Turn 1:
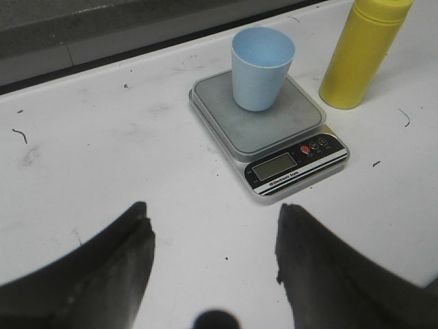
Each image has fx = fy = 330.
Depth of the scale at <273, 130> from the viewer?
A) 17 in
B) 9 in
A
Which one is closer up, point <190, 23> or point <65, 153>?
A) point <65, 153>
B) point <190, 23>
A
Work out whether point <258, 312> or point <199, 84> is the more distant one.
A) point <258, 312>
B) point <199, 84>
B
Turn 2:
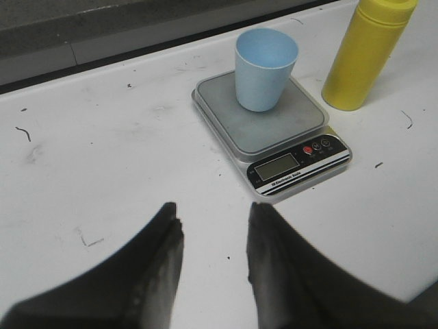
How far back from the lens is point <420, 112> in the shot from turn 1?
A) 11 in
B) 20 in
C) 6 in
B
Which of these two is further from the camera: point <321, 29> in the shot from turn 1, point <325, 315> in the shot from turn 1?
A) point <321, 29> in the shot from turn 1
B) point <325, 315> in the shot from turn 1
A
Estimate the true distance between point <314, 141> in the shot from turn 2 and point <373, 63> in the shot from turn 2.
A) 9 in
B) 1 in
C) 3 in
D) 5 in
D
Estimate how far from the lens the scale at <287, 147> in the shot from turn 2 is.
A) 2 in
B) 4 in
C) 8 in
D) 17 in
D
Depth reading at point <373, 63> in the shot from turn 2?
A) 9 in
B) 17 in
B
